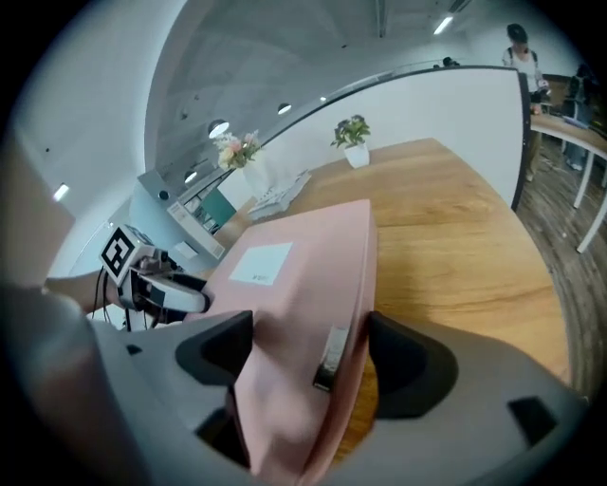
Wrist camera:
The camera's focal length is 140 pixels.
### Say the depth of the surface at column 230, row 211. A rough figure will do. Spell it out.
one hundred nineteen centimetres

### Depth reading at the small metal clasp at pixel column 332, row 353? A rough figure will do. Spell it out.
six centimetres

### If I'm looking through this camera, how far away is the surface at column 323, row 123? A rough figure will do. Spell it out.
forty-seven centimetres

